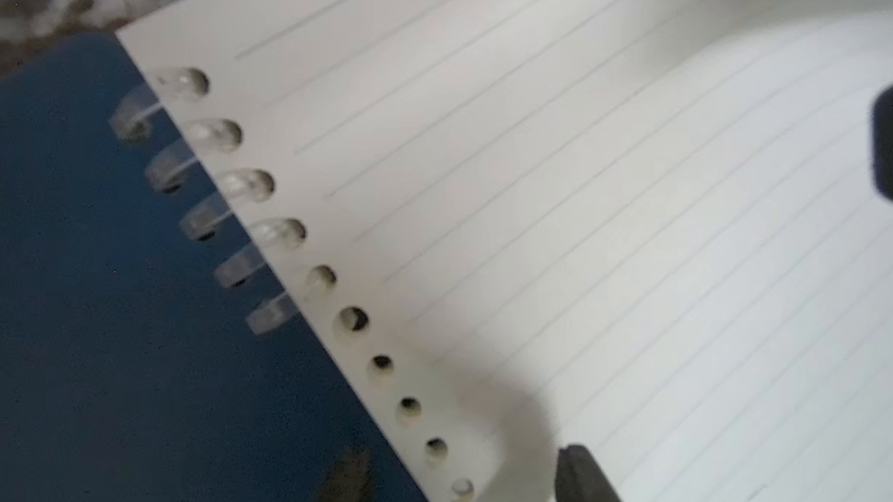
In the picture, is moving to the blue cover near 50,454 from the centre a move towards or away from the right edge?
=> away from
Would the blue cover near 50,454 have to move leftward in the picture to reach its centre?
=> no
